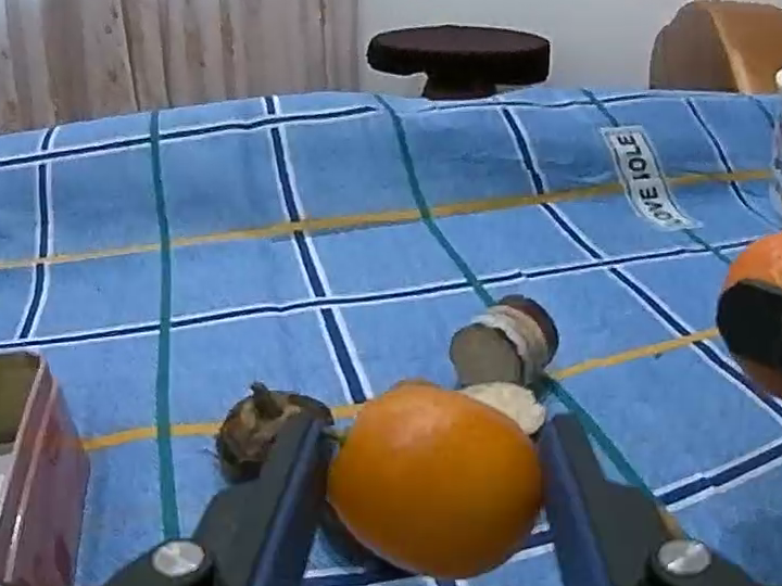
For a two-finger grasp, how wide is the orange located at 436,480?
Looks like 36 millimetres.

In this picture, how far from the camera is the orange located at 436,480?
Roughly 105 millimetres from the viewpoint.

